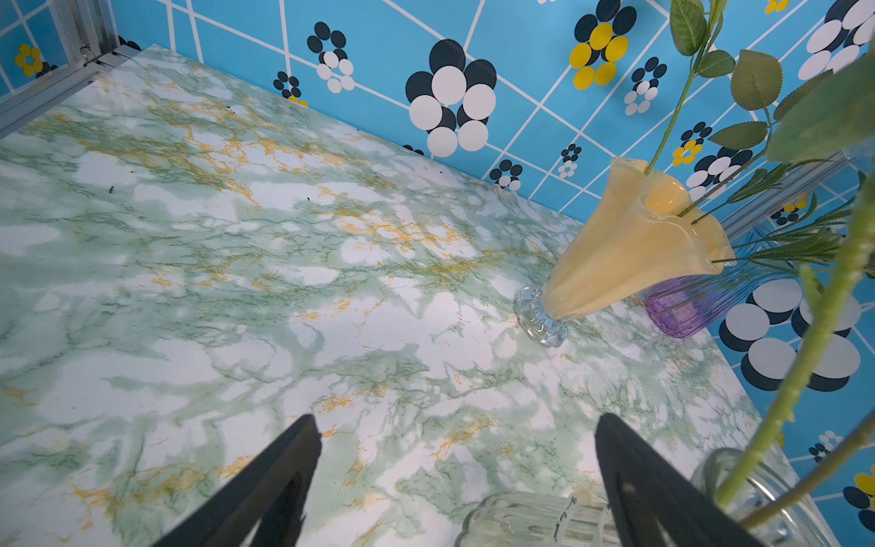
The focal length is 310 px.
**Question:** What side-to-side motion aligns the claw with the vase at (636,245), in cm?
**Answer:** right 17.8

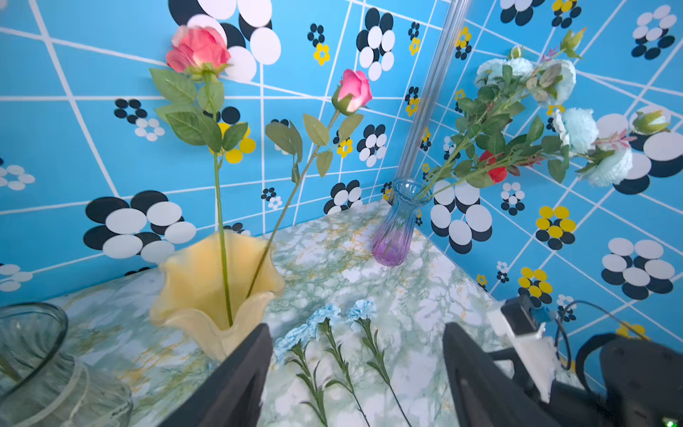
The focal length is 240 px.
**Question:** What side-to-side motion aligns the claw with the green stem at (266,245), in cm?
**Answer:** left 12.7

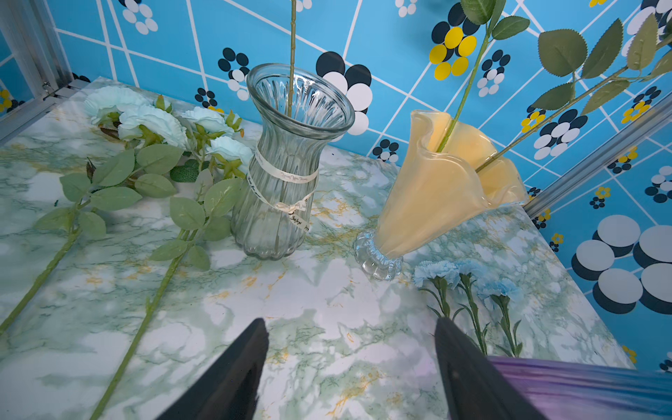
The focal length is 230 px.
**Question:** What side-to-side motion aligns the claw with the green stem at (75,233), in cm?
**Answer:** left 28.8

